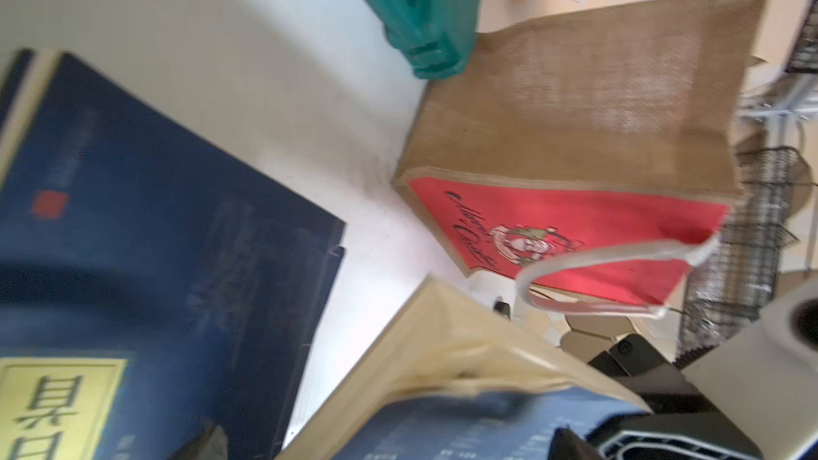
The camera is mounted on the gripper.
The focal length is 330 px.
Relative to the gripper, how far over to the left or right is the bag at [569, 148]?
Right: 15.2 centimetres
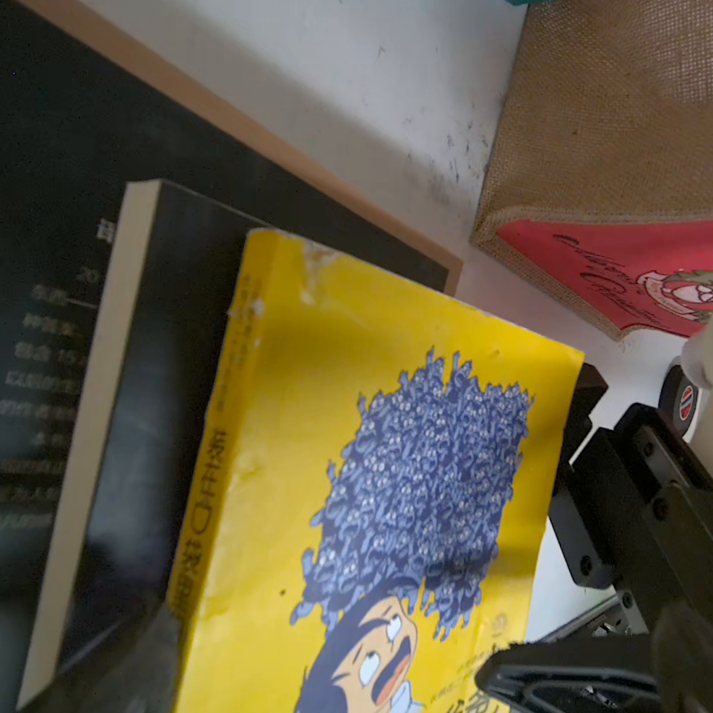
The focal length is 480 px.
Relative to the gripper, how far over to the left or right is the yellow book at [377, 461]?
Left: 1.0 centimetres
